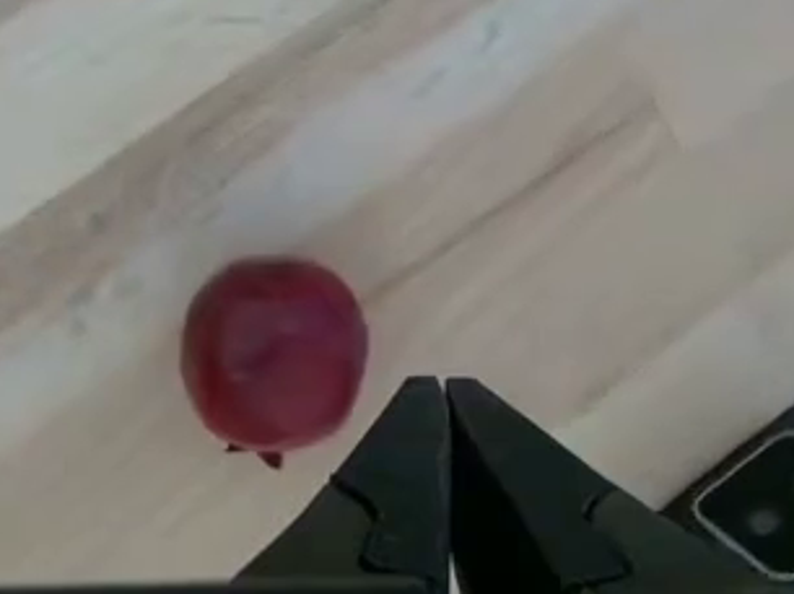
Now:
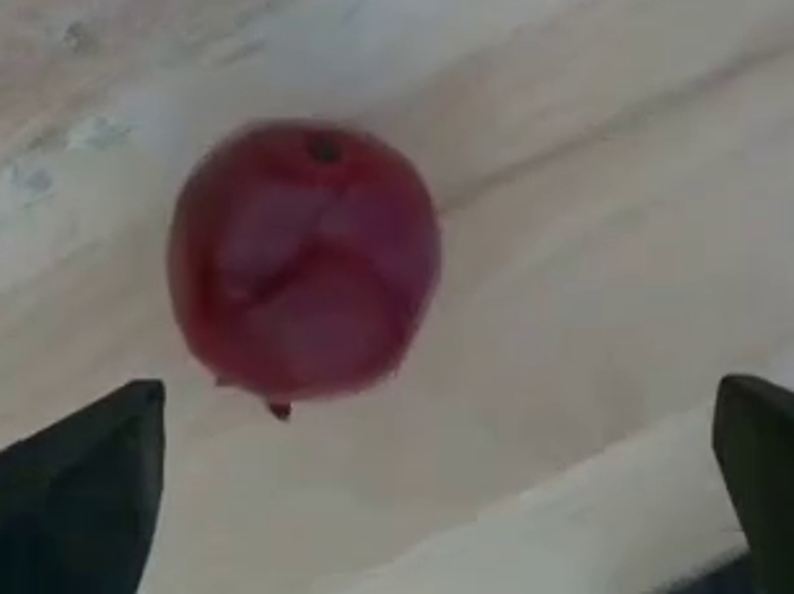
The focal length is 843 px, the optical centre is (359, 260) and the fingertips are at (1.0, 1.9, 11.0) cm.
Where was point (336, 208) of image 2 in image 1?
[291, 312]
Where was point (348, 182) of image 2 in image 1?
[295, 294]
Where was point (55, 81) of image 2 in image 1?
[85, 255]
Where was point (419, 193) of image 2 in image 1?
[345, 293]
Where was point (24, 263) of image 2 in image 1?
[76, 387]
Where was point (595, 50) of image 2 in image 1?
[454, 174]
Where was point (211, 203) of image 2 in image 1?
[208, 321]
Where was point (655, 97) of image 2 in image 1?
[502, 199]
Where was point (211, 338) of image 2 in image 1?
[220, 416]
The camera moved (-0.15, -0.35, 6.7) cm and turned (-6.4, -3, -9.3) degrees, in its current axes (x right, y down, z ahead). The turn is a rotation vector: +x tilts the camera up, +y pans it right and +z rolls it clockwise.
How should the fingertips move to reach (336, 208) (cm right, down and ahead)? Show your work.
Match in image 1: (291, 312)
Lens distortion: small
With the camera's turn undone = (291, 312) rotated by (6.4, 3, 9.3) degrees = (335, 210)
Parallax in y = 210 - 208 = 2 px, too small to triangulate
Estimated depth ≈ 12.9 cm
Right of the camera = (x - centre x) × depth / focal length = (336 - 359) × 12.9 / 843 = -0.4 cm
Down from the camera = (y - centre y) × depth / focal length = (208 - 260) × 12.9 / 843 = -0.8 cm
From the fingertips = (right, down, depth) - fingertips = (-0.4, -0.8, 12.9) - (1.0, 1.9, 11.0) = (-1.4, -2.7, 1.9) cm
Between the fingers? no
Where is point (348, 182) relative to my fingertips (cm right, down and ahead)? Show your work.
Match in image 1: (295, 294)
Lens distortion: small
With the camera's turn undone = (295, 294) rotated by (6.4, 3, 9.3) degrees = (342, 193)
Parallax in y = 193 - 182 = 11 px
Pixels from centre = 193 - 260 = -67 px
Depth = (focal length × move down - pixels from centre × move ahead) / parallax = (843 × (-0.35) - (-67) × 6.7) / 11 = (-295.05 - (-448.9)) / 11 = 153.85 / 11 = 14.0 cm
Right of the camera = (x - centre x) × depth / focal length = (348 - 359) × 14.0 / 843 = -0.2 cm
Down from the camera = (y - centre y) × depth / focal length = (182 - 260) × 14.0 / 843 = -1.3 cm
From the fingertips = (right, down, depth) - fingertips = (-0.2, -1.3, 14.0) - (1.0, 1.9, 11.0) = (-1.2, -3.2, 3.0) cm
Between the fingers? no
